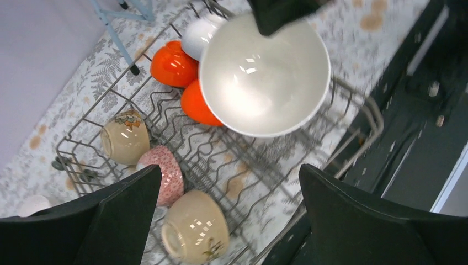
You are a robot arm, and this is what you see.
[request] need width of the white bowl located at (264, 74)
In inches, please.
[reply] 4.7 in
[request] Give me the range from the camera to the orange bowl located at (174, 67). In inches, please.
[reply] 17.7 in
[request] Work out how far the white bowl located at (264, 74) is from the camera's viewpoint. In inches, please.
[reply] 10.3 in
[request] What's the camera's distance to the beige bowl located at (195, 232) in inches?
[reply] 13.4 in
